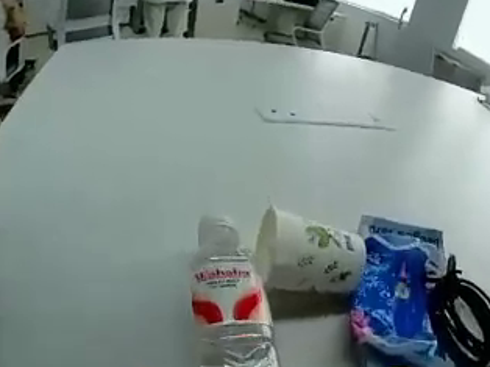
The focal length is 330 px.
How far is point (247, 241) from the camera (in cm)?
31.6
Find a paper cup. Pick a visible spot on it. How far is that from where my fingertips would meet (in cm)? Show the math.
Where the fingertips would meet: at (264, 359), depth ≈ 12.4 cm
Paper cup: at (303, 256), depth ≈ 23.9 cm
Ahead = object depth - fingertip depth = 23.9 - 12.4 = 11.5 cm
Right of the fingertips ≈ 2.6 cm
Down from the fingertips ≈ -3.2 cm
Straight-line distance = sqrt(ahead^2 + right^2 + down^2) = sqrt(11.5^2 + 2.6^2 + (-3.2)^2) = 12.2 cm
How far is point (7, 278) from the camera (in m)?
0.22
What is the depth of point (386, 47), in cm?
299.4
